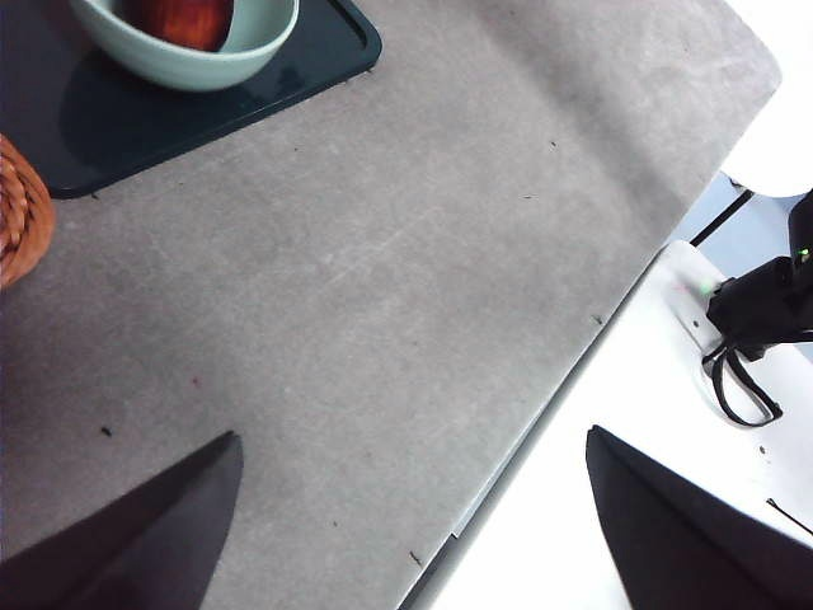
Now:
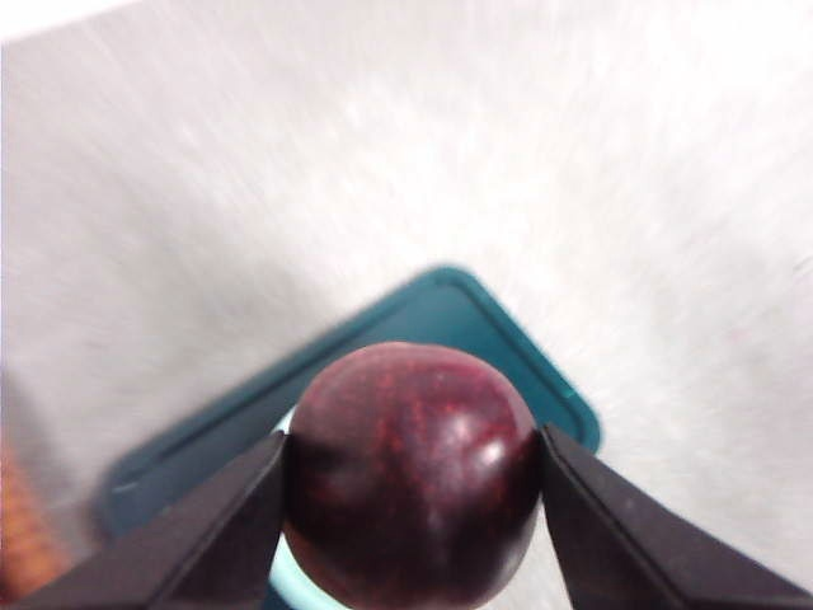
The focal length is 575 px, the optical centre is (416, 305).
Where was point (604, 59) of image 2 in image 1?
out of view
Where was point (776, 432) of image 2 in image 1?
[510, 82]
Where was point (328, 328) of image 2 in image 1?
out of view
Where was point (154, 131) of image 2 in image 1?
out of view
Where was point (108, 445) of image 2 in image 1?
out of view
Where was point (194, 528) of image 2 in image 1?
on the gripper
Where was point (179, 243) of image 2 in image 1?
out of view
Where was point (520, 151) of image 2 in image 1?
out of view
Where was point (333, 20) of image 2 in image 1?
out of view
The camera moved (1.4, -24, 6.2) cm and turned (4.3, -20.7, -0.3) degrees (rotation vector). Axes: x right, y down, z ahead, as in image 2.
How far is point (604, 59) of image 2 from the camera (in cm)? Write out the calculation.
In image 1: out of view, so can't triangulate
Depth by eye ≈ 53.4 cm
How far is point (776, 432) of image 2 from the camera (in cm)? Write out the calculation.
In image 1: (510, 82)
Lens distortion: small
Corrected for the turn = (510, 82) rotated by (-4.3, 20.7, 0.3) degrees = (743, 105)
Shift in y = 105 - 432 = -327 px
Pixels from centre = 105 - 305 = -200 px
Depth = (focal length * move down - pixels from centre * move ahead) / shift = (575 * (-24) - (-200) * 6.2) / (-327) = (-13800 - (-1240)) / (-327) = -12560 / (-327) = 38.4 cm
